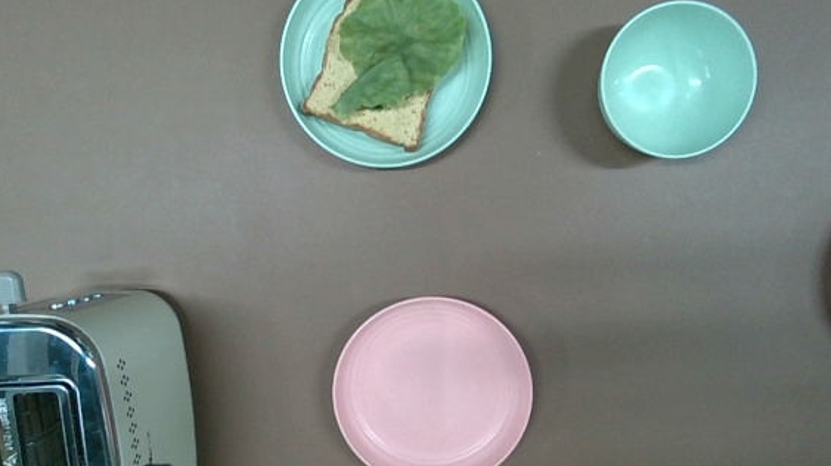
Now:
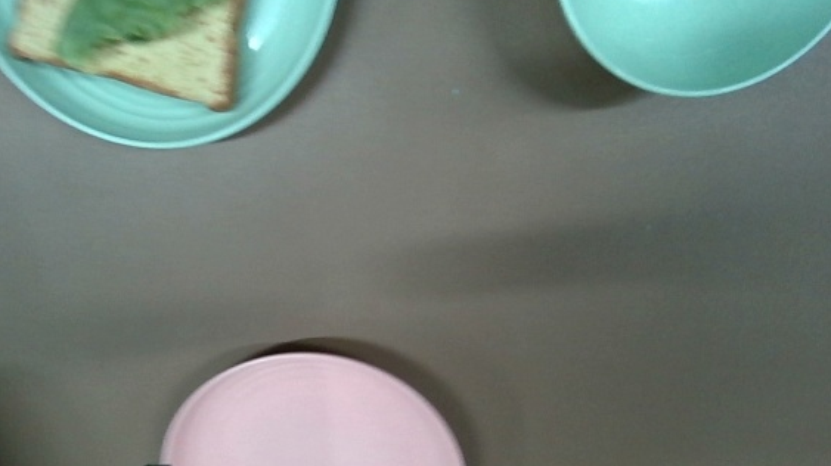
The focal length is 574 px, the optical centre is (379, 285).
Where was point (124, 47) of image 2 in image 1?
[366, 112]
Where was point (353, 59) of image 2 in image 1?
[484, 131]
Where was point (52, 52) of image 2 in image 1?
[327, 110]
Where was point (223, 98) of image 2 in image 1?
[415, 142]
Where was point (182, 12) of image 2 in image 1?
[407, 96]
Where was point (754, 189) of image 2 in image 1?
[706, 220]
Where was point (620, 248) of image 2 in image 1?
[630, 250]
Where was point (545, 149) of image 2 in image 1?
[587, 188]
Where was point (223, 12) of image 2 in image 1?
[422, 99]
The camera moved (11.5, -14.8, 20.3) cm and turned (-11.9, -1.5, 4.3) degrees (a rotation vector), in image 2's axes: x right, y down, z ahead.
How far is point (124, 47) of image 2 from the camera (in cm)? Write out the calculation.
Match in image 1: (366, 112)
Lens distortion: small
With the camera's turn undone = (366, 112) rotated by (11.9, 1.5, -4.3) degrees = (362, -28)
Parallax in x = 362 - 124 = 238 px
Pixels from centre = 362 - 379 = -17 px
Depth = (focal length × move right - pixels from centre × move ahead) / parallax = (574 × 11.5 - (-17) × 20.3) / 238 = (6601 - (-345.1)) / 238 = 6946.1 / 238 = 29.2 cm
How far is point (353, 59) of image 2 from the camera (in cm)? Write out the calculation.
Match in image 1: (484, 131)
Lens distortion: small
With the camera's turn undone = (484, 131) rotated by (11.9, 1.5, -4.3) degrees = (492, -17)
Parallax in x = 492 - 353 = 139 px
Pixels from centre = 492 - 379 = 113 px
Depth = (focal length × move right - pixels from centre × move ahead) / parallax = (574 × 11.5 - 113 × 20.3) / 139 = (6601 - 2293.9) / 139 = 4307.1 / 139 = 31.0 cm
